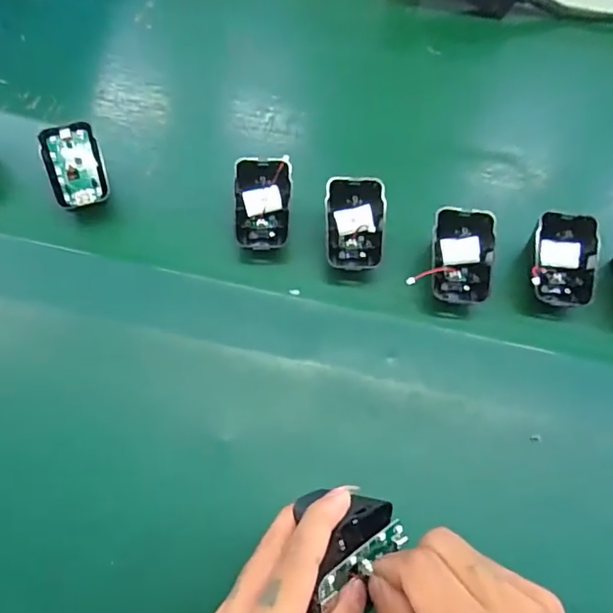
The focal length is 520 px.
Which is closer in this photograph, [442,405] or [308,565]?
[308,565]

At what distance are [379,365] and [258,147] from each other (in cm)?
52.6

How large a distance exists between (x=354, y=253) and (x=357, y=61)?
0.43m

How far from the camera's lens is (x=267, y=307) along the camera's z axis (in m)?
0.37

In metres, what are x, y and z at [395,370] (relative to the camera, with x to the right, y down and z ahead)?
(0.062, 0.046, 0.367)

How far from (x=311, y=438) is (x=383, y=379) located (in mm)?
66

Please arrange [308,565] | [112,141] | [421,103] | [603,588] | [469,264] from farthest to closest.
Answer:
[421,103] → [112,141] → [469,264] → [603,588] → [308,565]

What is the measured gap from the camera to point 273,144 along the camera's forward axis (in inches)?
31.12

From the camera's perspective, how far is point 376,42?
2.320 feet

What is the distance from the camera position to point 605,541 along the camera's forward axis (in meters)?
0.34

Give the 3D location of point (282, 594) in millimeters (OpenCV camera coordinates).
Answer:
(-10, 120, 211)

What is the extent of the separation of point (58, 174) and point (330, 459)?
1.000 ft

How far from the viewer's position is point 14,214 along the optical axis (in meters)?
0.43

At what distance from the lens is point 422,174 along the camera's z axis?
77.1 centimetres

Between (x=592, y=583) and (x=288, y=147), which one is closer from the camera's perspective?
(x=592, y=583)

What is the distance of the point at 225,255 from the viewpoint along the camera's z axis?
1.420 feet

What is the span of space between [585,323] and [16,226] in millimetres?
461

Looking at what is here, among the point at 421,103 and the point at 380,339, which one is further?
the point at 421,103

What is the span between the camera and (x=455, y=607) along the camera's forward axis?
0.20 m

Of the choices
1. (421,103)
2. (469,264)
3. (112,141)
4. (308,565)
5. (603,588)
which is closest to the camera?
(308,565)

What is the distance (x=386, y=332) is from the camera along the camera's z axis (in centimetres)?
37.4

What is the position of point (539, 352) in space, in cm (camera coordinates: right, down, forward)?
(16.3, 3.3, 37.3)

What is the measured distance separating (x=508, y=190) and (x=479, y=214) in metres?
0.41
